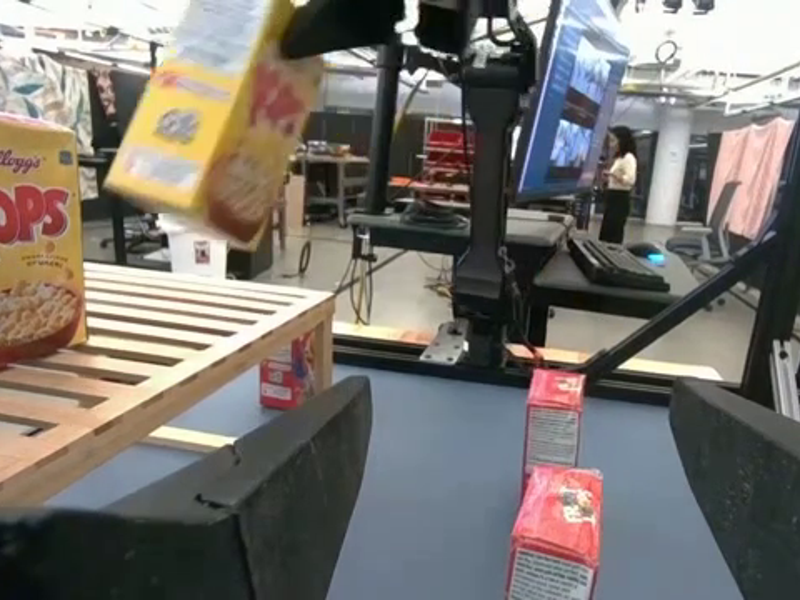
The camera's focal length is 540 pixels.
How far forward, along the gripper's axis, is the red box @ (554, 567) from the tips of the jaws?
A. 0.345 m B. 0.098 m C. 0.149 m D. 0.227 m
B.
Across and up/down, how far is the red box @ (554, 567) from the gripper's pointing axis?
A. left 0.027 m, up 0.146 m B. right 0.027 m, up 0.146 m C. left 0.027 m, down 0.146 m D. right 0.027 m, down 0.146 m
D.
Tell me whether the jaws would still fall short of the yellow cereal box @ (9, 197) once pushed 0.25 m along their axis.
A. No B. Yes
A.
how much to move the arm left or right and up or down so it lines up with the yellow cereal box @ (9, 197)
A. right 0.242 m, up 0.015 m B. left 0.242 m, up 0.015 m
B.
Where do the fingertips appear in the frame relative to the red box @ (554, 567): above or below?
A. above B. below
A.
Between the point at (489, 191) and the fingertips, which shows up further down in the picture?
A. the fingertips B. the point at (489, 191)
A.
